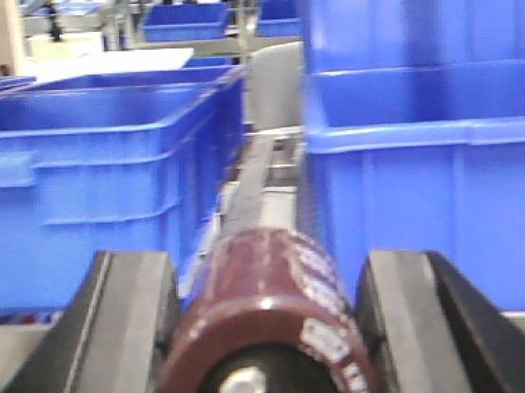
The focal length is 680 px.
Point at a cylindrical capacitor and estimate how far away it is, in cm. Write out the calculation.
Location: (266, 338)
Endpoints: (171, 347), (365, 347)
Apparent size = 365 - 171 = 194 px
Actual size ≈ 2.7 cm
Depth = focal length × actual size / apparent size = 680 × 2.7 / 194 = 9.5 cm
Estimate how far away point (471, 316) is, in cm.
9.4
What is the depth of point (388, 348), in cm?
9.4
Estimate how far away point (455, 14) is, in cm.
87.9
